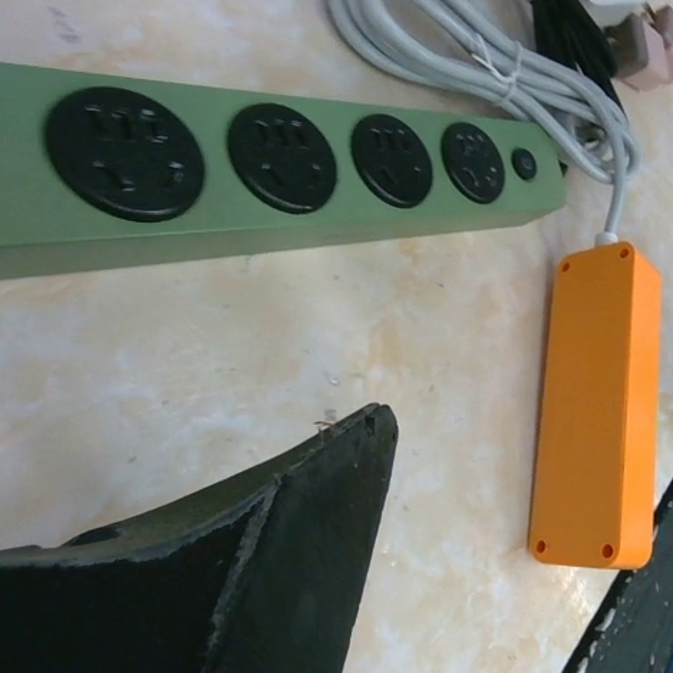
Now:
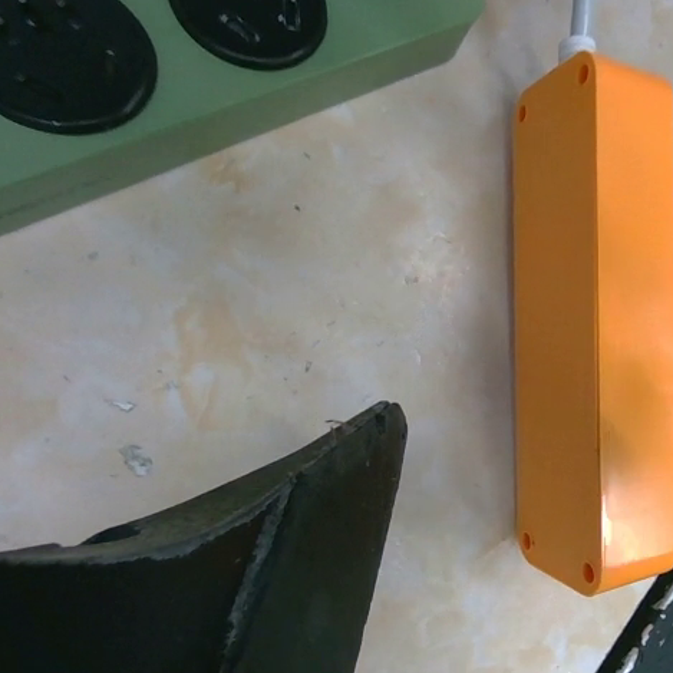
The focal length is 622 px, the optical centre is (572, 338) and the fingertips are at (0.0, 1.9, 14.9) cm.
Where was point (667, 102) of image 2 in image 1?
[660, 280]
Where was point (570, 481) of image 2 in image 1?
[593, 492]
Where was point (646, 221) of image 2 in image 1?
[649, 341]
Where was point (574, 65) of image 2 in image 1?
[617, 247]
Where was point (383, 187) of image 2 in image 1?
[484, 287]
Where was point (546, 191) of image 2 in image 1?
[585, 313]
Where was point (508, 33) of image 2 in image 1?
[550, 221]
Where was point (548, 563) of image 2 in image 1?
[562, 556]
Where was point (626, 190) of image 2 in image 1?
[642, 321]
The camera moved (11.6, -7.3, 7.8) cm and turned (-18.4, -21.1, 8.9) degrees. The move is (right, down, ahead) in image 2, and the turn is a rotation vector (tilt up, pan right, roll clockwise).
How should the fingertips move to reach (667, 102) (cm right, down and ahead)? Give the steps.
Same point in image 1: (660, 280)
Lens distortion: small
Without the rotation = (660, 280) rotated by (18.4, 21.1, -8.9) degrees = (912, 1)
Disparity in x = 912 - 667 = 245 px
Pixels from centre = 912 - 572 = 340 px
Depth = (focal length · move right - pixels from centre · move ahead) / disparity = (622 · 11.6 - 340 · 7.8) / 245 = (7215.2 - 2652) / 245 = 4563.2 / 245 = 18.6 cm
Right of the camera = (x - centre x) · depth / focal length = (667 - 572) · 18.6 / 622 = 2.8 cm
Down from the camera = (y - centre y) · depth / focal length = (102 - 338) · 18.6 / 622 = -7.1 cm
From the fingertips = (right, down, depth) - fingertips = (2.8, -7.1, 18.6) - (0.0, 1.9, 14.9) = (2.8, -9.0, 3.7) cm
Would closing now pinch that exact spot? no
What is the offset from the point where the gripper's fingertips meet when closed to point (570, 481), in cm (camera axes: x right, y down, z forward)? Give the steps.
Same point in image 1: (593, 492)
Lens distortion: small
Without the rotation = (593, 492) rotated by (18.4, 21.1, -8.9) degrees = (844, 268)
Disparity in x = 844 - 570 = 274 px
Pixels from centre = 844 - 572 = 272 px
Depth = (focal length · move right - pixels from centre · move ahead) / disparity = (622 · 11.6 - 272 · 7.8) / 274 = (7215.2 - 2121.6) / 274 = 5093.6 / 274 = 18.6 cm
Right of the camera = (x - centre x) · depth / focal length = (570 - 572) · 18.6 / 622 = -0.1 cm
Down from the camera = (y - centre y) · depth / focal length = (481 - 338) · 18.6 / 622 = 4.3 cm
From the fingertips = (right, down, depth) - fingertips = (-0.1, 4.3, 18.6) - (0.0, 1.9, 14.9) = (-0.1, 2.4, 3.7) cm
Would closing now pinch that exact spot? no
